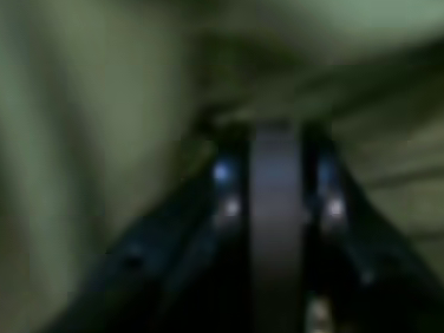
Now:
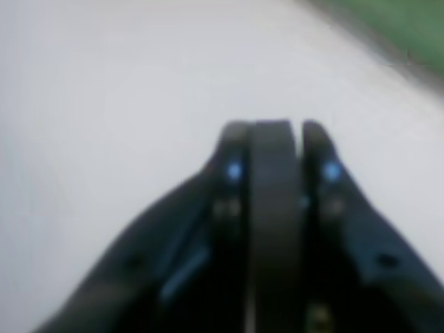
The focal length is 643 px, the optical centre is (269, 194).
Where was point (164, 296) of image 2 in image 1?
on the gripper
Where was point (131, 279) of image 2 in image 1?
on the gripper
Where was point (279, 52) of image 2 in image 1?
out of view
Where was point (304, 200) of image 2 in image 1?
on the gripper
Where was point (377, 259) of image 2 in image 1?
on the gripper
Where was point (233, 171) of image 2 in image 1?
on the gripper
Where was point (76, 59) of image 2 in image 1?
out of view
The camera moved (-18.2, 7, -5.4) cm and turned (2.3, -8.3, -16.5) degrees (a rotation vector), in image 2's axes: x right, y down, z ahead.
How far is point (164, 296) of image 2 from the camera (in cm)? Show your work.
Match in image 1: it moves with the camera, so can't triangulate
Estimated depth ~ 8.1 cm
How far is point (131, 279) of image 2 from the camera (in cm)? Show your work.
Match in image 1: it moves with the camera, so can't triangulate
Estimated depth ~ 8.1 cm
